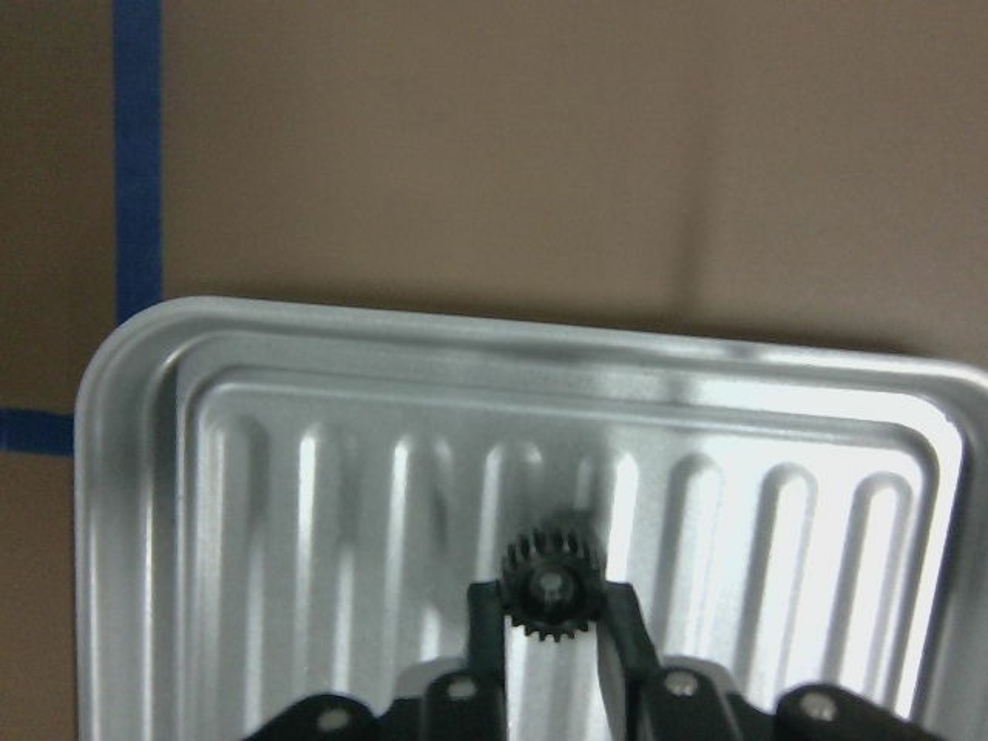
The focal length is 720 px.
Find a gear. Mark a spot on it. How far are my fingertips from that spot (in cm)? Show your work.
Where the fingertips would meet: pixel (549, 629), depth ≈ 16.0 cm
Gear: pixel (550, 567), depth ≈ 15.2 cm
Forward = object depth − fingertip depth = 15.2 − 16.0 = -0.8 cm
Right of the fingertips ≈ -0.1 cm
Down from the fingertips ≈ -1.6 cm
Total distance = √(forward² + right² + down²) = √((-0.8)² + (-0.1)² + (-1.6)²) = 1.8 cm
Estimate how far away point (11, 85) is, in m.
0.149
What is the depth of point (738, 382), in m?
0.152
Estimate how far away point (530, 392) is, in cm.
15.5
